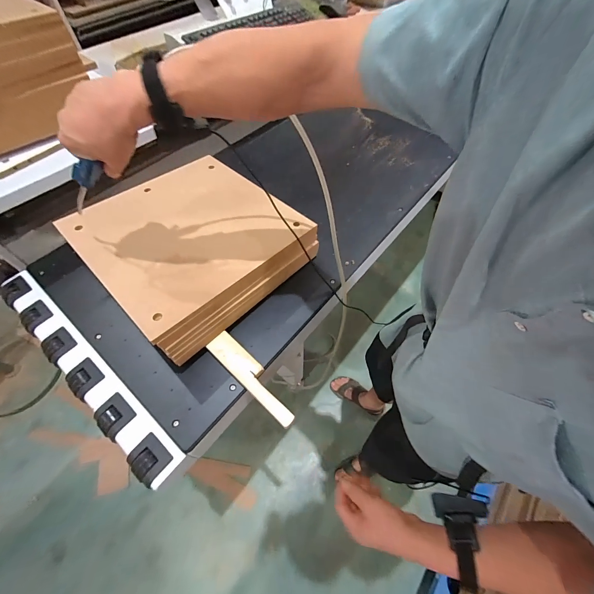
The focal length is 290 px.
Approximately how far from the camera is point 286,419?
465 mm

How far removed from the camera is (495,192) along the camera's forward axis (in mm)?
244

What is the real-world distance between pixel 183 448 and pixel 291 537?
91.2 centimetres

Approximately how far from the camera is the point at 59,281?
631 mm

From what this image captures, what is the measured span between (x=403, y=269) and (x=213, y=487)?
152.2cm

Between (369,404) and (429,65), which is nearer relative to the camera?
(429,65)

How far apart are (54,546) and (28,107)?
1.45m

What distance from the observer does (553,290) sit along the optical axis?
0.648 ft

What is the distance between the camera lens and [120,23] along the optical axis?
1498 mm

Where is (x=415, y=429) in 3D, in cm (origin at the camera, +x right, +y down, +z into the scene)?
(20.8, 23.2, 50.4)

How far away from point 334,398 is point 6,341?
175.2cm

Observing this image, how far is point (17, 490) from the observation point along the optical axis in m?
1.17

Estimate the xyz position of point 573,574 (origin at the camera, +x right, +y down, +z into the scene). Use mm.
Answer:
(293, 294, 305)

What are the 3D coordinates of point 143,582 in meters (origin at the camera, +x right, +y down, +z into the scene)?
(-0.557, 1.037, 1.046)

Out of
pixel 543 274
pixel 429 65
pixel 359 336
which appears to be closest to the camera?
pixel 543 274

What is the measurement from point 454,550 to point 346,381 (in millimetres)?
1003

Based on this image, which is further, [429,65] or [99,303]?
[99,303]

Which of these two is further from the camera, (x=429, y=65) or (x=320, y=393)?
(x=320, y=393)

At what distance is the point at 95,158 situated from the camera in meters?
0.38

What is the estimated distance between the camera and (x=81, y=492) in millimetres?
1174

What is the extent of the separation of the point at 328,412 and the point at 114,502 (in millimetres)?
947

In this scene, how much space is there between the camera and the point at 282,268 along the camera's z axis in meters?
0.57

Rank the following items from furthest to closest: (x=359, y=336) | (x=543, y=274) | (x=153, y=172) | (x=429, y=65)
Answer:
(x=359, y=336) → (x=153, y=172) → (x=429, y=65) → (x=543, y=274)
